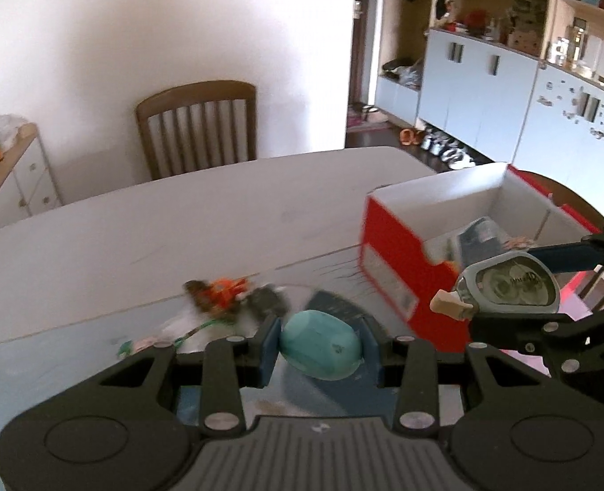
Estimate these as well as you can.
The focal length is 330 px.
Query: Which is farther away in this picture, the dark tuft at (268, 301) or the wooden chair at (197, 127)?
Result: the wooden chair
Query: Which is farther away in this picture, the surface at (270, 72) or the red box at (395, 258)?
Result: the surface at (270, 72)
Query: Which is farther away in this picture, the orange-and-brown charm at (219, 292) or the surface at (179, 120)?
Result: the surface at (179, 120)
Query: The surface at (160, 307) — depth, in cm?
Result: It's 37.1 cm away.
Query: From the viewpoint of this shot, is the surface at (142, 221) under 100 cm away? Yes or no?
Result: Yes
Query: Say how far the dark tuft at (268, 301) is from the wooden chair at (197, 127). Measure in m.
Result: About 1.036 m, straight-line.
